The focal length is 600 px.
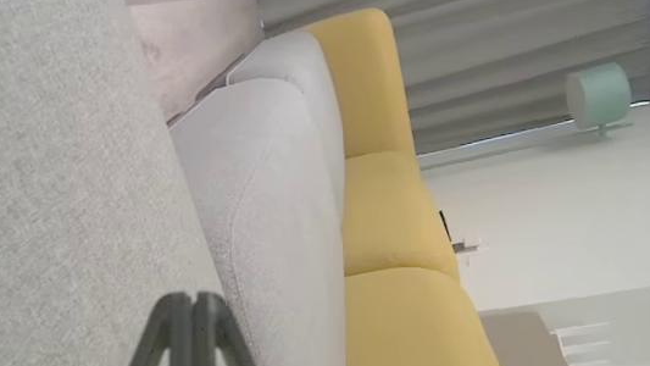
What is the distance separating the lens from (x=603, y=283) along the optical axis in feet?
6.837

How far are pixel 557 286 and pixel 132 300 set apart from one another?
6.796 feet

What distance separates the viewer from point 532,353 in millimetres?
1812

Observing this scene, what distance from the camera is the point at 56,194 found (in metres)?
0.205

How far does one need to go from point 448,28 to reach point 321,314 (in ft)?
9.751

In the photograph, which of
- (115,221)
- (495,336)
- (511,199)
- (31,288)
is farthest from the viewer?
(511,199)

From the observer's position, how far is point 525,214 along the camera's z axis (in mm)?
2710

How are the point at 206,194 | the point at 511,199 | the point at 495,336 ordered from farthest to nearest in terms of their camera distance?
the point at 511,199 > the point at 495,336 > the point at 206,194

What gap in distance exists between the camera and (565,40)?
12.008 ft

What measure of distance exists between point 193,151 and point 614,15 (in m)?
3.313

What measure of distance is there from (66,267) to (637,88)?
3.987 meters

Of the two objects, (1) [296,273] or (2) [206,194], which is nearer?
(2) [206,194]

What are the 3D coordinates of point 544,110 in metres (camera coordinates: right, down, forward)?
(1.197, -0.388, 3.773)

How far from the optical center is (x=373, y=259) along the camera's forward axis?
1.841 m

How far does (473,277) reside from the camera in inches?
89.55

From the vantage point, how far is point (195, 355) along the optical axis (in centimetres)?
8.1

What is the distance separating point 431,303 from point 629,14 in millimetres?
2691

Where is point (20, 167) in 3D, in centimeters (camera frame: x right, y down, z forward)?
(-10.1, -0.6, 18.6)

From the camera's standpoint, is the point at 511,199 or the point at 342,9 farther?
the point at 342,9

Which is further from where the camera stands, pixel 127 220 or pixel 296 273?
pixel 296 273

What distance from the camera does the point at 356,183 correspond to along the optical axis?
2.504m

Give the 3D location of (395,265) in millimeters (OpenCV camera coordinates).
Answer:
(202, 246, 1834)

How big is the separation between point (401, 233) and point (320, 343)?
1155mm
